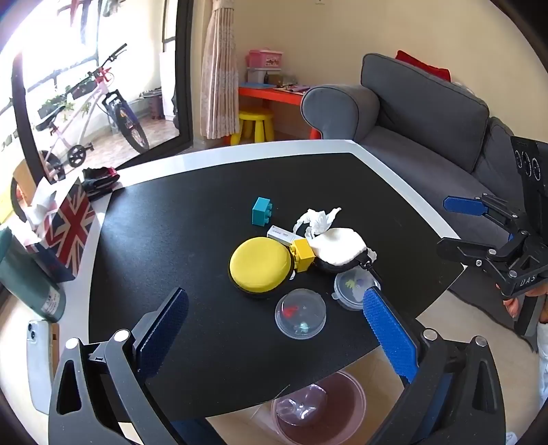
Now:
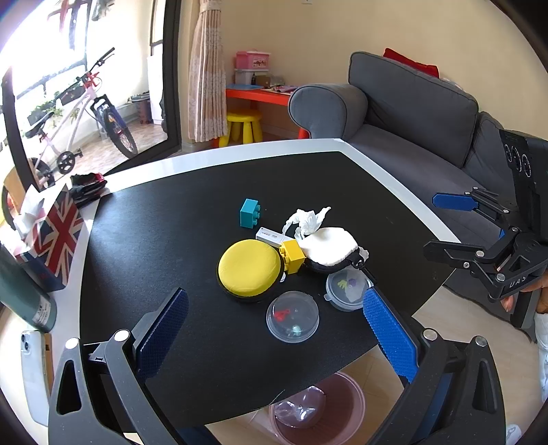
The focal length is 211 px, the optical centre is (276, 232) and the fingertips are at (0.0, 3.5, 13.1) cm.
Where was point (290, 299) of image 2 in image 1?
[299, 296]
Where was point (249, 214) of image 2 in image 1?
[261, 212]
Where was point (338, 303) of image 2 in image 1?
[345, 302]
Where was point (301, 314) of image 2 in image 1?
[309, 311]
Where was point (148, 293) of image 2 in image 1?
[159, 286]
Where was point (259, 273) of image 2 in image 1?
[269, 270]
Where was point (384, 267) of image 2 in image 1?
[391, 269]
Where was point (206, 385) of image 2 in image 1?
[212, 378]
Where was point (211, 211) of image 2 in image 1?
[223, 208]
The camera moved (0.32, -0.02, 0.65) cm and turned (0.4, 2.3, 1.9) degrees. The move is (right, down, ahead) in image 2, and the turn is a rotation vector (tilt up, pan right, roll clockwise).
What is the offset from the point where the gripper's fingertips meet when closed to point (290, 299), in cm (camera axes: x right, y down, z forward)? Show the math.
Match in image 1: (299, 296)
Lens distortion: small
Corrected for the turn = (299, 296) rotated by (-0.4, -2.3, -1.9) degrees = (293, 297)
Disparity in x = 293 - 290 = 3 px, too small to triangulate
Estimated depth ≈ 23.2 cm
Right of the camera ≈ 1.6 cm
Down from the camera ≈ 7.7 cm
From the fingertips = (right, down, depth) - fingertips = (1.6, 7.7, 23.2) - (0.0, 3.5, 13.1) = (1.6, 4.2, 10.1) cm
Is that point where the fingertips would close? no
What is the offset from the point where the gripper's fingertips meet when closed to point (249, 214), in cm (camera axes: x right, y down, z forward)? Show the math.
Match in image 1: (261, 212)
Lens distortion: small
Corrected for the turn = (261, 212) rotated by (-0.4, -2.3, -1.9) degrees = (252, 214)
Disparity in x = 252 - 249 = 3 px, too small to triangulate
Estimated depth ≈ 29.9 cm
Right of the camera = (x - centre x) * depth / focal length = (249 - 276) * 29.9 / 211 = -3.8 cm
Down from the camera = (y - centre y) * depth / focal length = (214 - 232) * 29.9 / 211 = -2.6 cm
From the fingertips = (right, down, depth) - fingertips = (-3.8, -2.6, 29.9) - (0.0, 3.5, 13.1) = (-3.8, -6.1, 16.8) cm
Is that point where the fingertips would close? no
